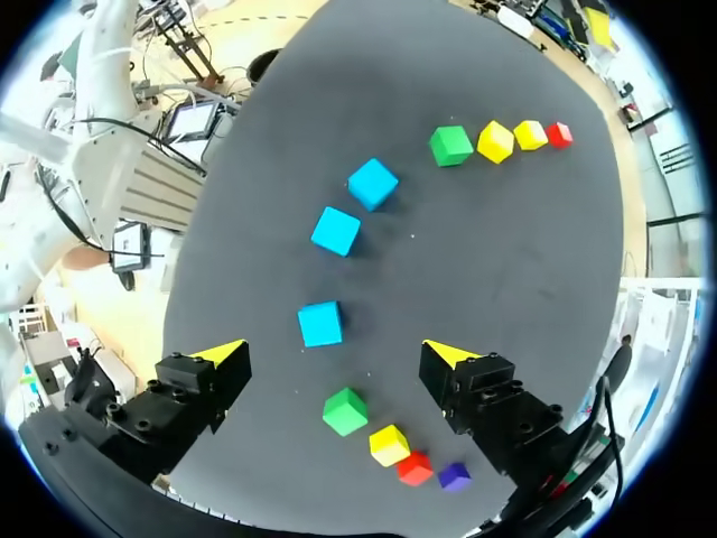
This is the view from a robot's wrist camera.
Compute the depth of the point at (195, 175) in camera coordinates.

20.5 inches

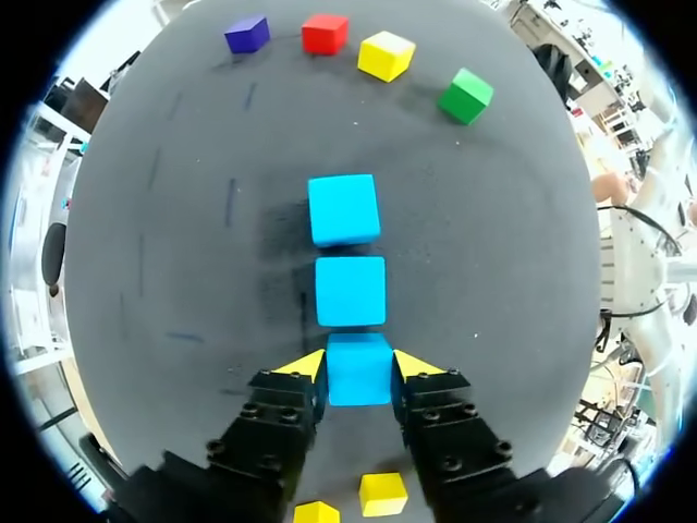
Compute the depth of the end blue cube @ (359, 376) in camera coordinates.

3.6 inches

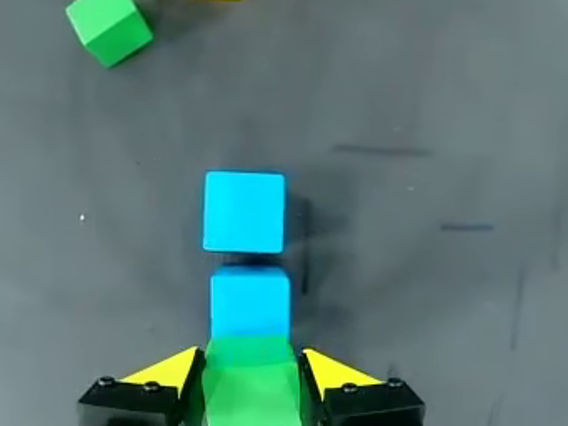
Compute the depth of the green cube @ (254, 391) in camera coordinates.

3.7 inches

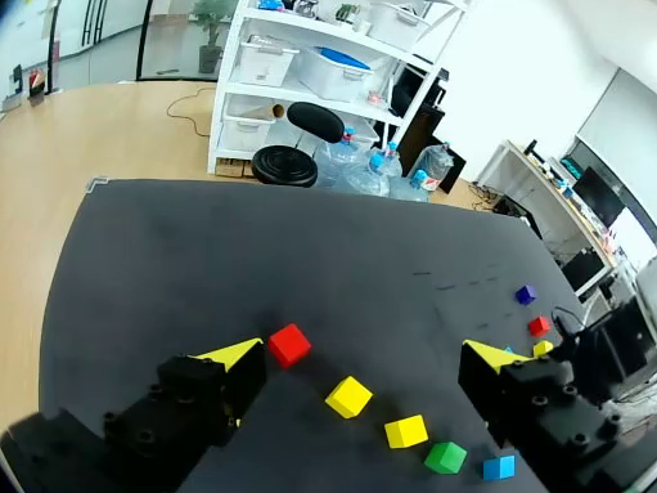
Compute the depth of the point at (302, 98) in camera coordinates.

51.2 inches

